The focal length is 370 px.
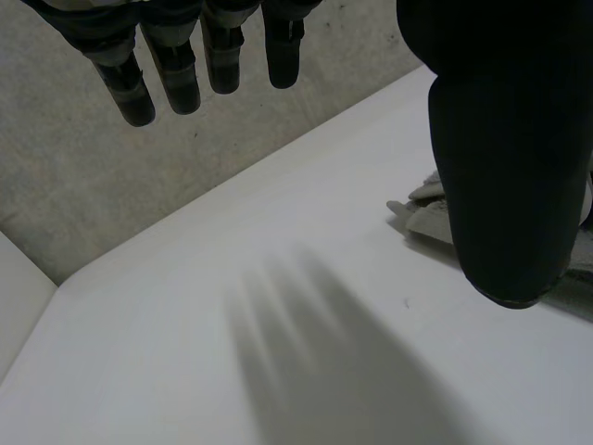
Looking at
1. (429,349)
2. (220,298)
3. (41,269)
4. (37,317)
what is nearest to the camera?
(429,349)

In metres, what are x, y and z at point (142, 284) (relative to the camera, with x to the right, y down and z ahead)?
(-0.197, 0.074, 0.460)

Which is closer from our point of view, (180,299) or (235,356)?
(235,356)

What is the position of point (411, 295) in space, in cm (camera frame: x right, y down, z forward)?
(7.3, 4.4, 23.1)

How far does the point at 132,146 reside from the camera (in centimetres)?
62.5

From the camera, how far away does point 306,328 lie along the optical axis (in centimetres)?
25.1

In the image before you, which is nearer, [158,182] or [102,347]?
[102,347]

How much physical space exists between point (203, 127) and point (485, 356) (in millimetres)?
593

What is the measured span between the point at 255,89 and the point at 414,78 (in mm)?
299

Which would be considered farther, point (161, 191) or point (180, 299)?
point (161, 191)

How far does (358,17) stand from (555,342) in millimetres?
671

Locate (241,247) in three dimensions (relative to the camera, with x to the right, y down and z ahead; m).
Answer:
(-0.063, 0.025, 0.409)

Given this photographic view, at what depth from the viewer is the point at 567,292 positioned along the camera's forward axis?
0.603 feet

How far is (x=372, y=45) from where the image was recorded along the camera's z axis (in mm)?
698

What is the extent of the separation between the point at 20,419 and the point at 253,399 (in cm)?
26.2

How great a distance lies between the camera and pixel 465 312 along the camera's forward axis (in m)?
0.202

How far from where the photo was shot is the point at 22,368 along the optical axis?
42.5 cm

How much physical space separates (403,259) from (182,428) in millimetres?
185

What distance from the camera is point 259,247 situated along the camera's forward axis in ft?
1.269

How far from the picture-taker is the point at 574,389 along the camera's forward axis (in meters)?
0.148

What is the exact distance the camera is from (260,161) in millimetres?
688

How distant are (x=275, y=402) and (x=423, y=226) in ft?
0.498

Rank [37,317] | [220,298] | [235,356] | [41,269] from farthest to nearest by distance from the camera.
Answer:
[41,269], [37,317], [220,298], [235,356]
